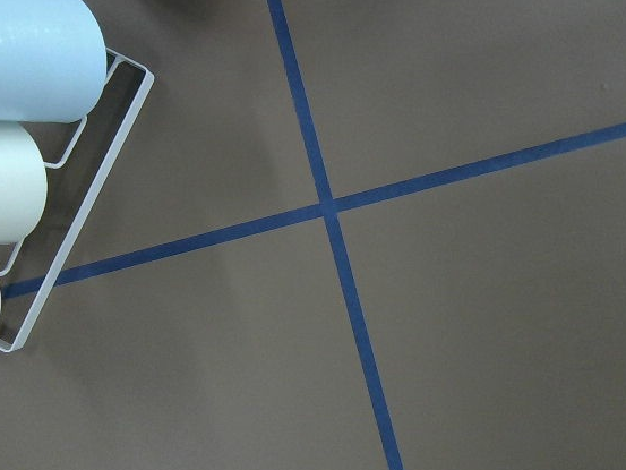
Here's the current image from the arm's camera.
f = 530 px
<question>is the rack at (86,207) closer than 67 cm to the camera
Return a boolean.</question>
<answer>true</answer>
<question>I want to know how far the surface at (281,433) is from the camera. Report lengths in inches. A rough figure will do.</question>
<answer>14</answer>
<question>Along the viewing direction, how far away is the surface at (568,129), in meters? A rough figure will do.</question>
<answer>0.37</answer>
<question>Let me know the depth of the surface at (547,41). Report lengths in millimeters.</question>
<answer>369</answer>
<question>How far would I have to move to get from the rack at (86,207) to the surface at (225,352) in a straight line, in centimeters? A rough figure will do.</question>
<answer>14</answer>
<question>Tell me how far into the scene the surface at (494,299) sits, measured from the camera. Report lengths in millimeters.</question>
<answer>365</answer>
